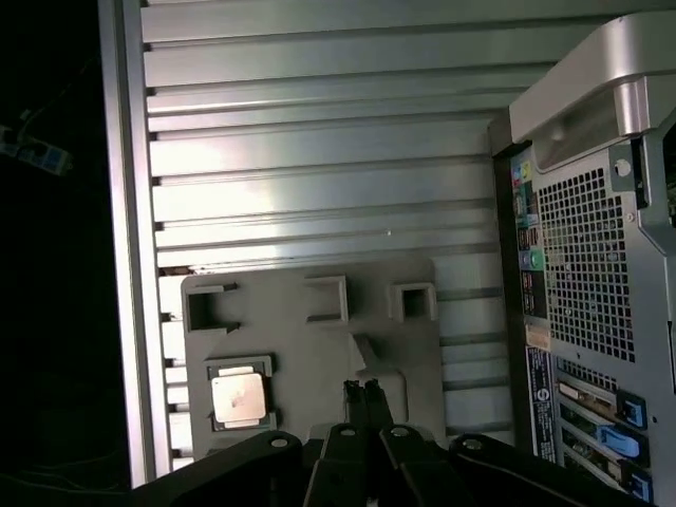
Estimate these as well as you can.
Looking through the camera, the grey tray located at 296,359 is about 35.8 cm away.
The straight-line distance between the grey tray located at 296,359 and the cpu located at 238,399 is 5.7 cm.
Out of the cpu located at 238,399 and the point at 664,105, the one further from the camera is the cpu located at 238,399.
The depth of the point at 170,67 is 36.7 cm.
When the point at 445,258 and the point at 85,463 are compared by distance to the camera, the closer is the point at 445,258.
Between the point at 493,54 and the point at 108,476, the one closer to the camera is the point at 493,54.
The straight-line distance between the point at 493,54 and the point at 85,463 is 140.3 cm.
